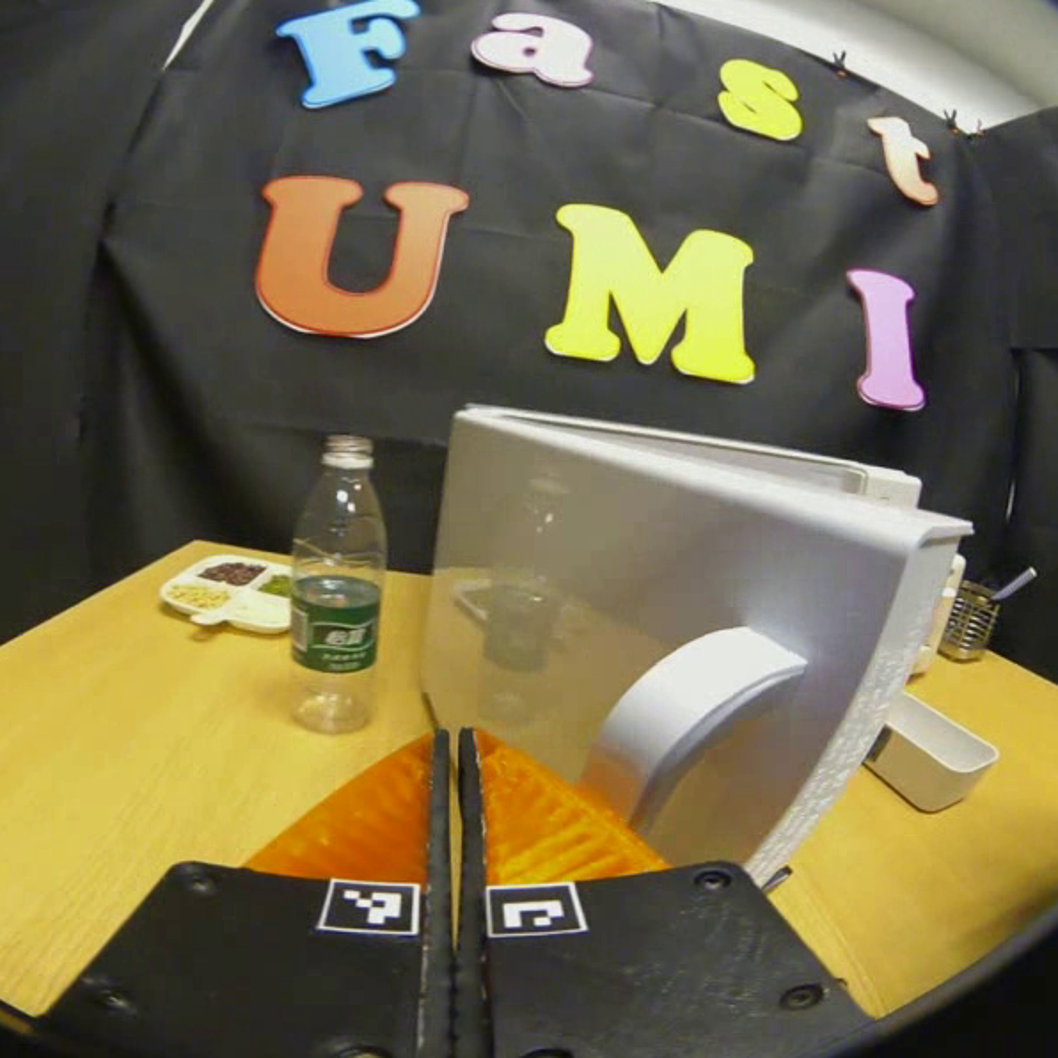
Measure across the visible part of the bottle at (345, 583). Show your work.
Actual size ≈ 5.4 cm
Opposite edges: (293, 581), (383, 586)
Size in the image = √((383 − 293)² + (586 − 581)²) = 90 px
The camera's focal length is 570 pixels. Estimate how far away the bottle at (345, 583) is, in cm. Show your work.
Depth = focal length × actual size / size in the image = 570 × 5.4 / 90 = 34.2 cm
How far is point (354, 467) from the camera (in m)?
0.325
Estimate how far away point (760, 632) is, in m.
0.122
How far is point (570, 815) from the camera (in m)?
0.098
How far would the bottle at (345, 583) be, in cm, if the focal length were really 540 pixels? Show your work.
Depth = focal length × actual size / size in the image = 540 × 5.4 / 90 = 32.4 cm
